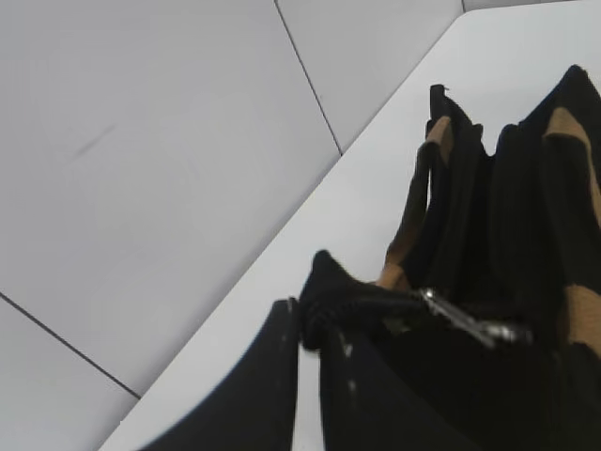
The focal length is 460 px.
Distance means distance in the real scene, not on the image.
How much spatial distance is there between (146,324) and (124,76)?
24.0cm

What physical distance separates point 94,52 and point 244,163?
0.629 feet

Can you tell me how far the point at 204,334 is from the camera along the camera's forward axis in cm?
42.9

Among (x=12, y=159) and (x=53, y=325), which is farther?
(x=53, y=325)

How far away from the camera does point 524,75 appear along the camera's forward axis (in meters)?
0.502

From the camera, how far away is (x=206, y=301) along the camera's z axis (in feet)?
1.501

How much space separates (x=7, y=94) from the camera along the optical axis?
1.070 ft

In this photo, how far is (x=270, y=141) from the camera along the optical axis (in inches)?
20.93

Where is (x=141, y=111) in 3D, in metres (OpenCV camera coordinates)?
(-0.138, -0.086, 0.405)

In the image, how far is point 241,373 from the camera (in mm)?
83

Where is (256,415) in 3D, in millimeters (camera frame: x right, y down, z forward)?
(-7, 31, 70)

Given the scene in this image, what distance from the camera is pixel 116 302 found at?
0.439 metres

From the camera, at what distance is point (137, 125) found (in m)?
0.405

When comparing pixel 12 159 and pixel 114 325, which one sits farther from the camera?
pixel 114 325

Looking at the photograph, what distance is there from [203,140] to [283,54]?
0.136 metres

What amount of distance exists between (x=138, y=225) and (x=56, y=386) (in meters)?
0.159

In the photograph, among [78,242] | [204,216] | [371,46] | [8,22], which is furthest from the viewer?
[371,46]

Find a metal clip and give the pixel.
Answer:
(470, 324)
